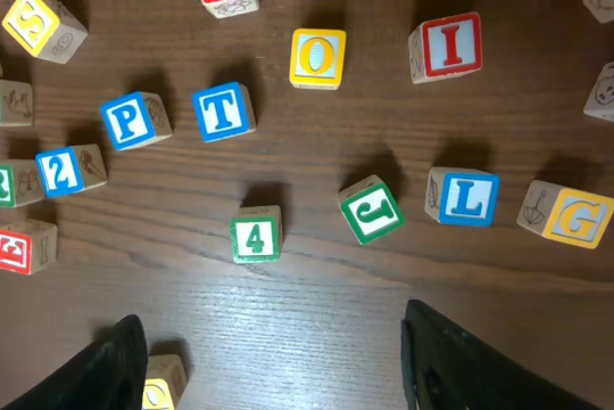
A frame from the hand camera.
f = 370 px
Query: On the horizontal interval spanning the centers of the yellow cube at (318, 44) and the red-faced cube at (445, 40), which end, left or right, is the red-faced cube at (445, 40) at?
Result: right
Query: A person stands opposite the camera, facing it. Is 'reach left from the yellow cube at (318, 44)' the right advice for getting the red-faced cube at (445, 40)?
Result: yes
